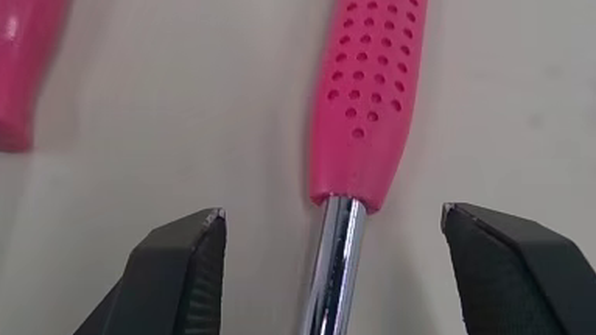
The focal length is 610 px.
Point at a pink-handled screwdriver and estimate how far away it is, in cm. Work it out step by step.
Pixel: (368, 86)
Edges: (309, 147), (398, 162)
Size in the image = √((398 − 309)² + (162 − 147)²) = 90 px
Physical size ≈ 1.9 cm
Depth = focal length × physical size ÷ size in the image = 610 × 1.9 ÷ 90 = 12.9 cm
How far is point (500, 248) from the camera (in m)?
0.078
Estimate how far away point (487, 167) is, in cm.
13.3
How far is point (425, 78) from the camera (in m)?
0.142
